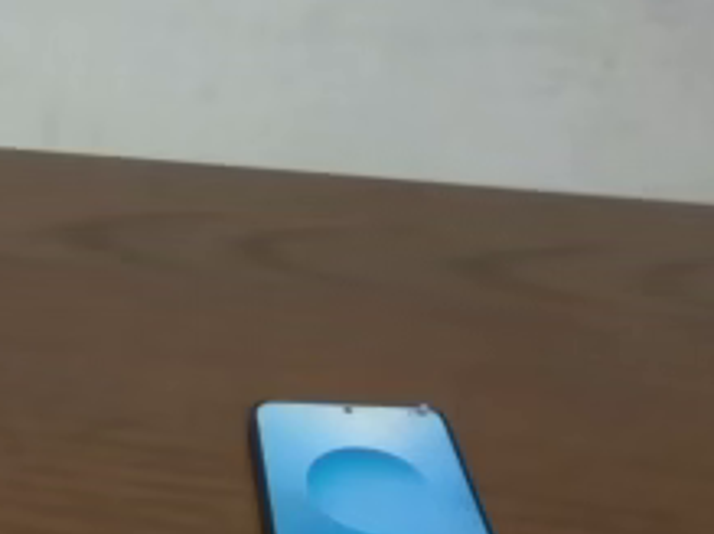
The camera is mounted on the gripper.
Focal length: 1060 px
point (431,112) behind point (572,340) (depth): 124 millimeters.
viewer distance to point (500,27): 615 millimeters.
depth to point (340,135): 626 millimeters.
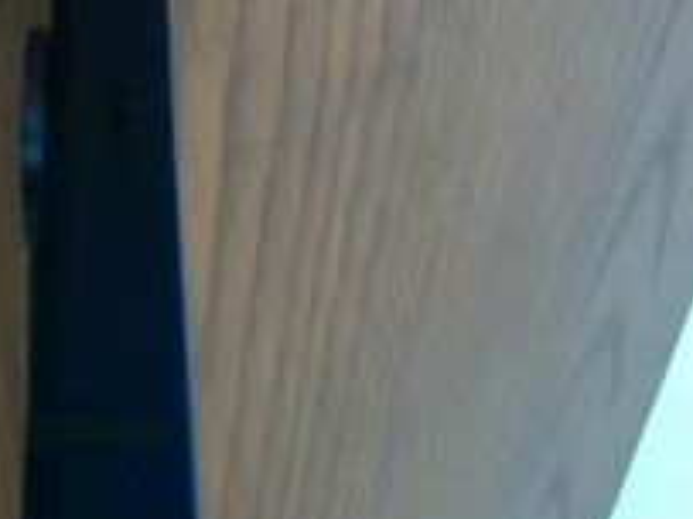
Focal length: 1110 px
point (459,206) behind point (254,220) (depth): 81 millimeters.
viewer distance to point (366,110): 262 millimeters.
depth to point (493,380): 420 millimeters.
